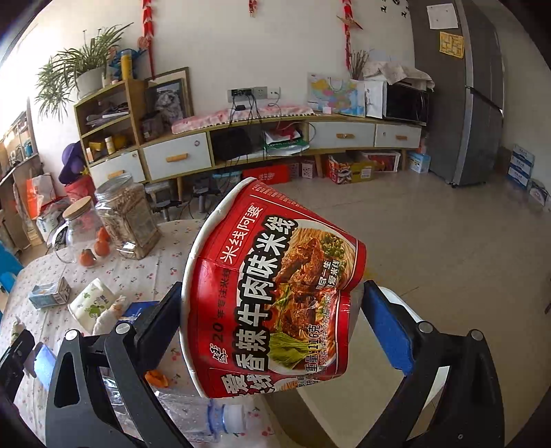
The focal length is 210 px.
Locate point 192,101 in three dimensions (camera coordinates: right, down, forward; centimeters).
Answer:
(-52.2, -77.7, 109.9)

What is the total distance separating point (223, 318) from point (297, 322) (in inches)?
1.34

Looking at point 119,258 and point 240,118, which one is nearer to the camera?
point 119,258

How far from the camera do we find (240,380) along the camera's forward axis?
86 millimetres

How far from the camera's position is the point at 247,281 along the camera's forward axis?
0.094 metres

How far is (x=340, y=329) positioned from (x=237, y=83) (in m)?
1.405

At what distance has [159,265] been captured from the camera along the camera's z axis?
33.6cm

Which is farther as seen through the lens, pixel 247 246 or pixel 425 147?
pixel 425 147

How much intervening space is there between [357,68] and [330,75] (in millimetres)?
220

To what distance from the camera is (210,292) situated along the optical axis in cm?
9.1

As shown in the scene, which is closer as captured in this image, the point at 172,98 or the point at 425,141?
the point at 172,98

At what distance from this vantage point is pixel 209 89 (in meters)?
1.083

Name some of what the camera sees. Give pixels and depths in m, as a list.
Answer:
- red instant rice-noodle bowl [272,292]: 0.093 m

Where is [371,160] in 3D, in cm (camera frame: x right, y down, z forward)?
(66.4, -45.3, 132.5)

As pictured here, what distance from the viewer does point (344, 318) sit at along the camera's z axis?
0.307 feet

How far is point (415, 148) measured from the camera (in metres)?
1.317

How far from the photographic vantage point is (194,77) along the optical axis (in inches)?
39.86

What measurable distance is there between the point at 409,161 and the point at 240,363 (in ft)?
6.167
